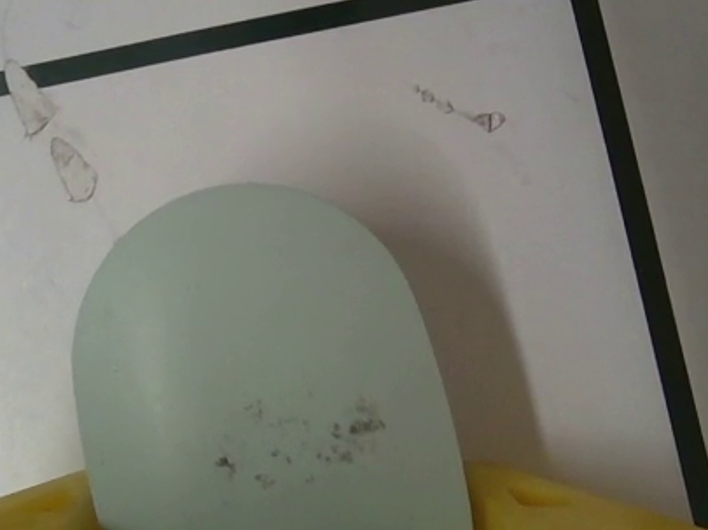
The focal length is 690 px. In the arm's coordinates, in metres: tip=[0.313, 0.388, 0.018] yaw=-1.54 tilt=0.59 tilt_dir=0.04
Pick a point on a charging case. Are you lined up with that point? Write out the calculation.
Charging case: pixel (271, 452)
Where the gripper would land: (289, 503)
Gap right in the image ≈ -0.002 m
Gap up in the image ≈ 0.010 m
Image right, in the arm's axes = (cos(yaw), sin(yaw)) = (cos(-1.54), sin(-1.54)) = (0.031, -1.000)
Image up, in the arm's axes = (-sin(yaw), cos(yaw)) = (1.000, 0.031)
Move = gap right * image right + gap up * image up = -0.002 * (0.031, -1.000) + 0.010 * (1.000, 0.031) = (0.010, 0.002) m
Target = tip + move = (0.313, 0.388) + (0.010, 0.002) = (0.323, 0.390) m
Distance to move = sqrt(0.010^2 + 0.002^2) = 0.010 m
Lined up (within 0.02 m)? 0.010 < 0.02, so yes
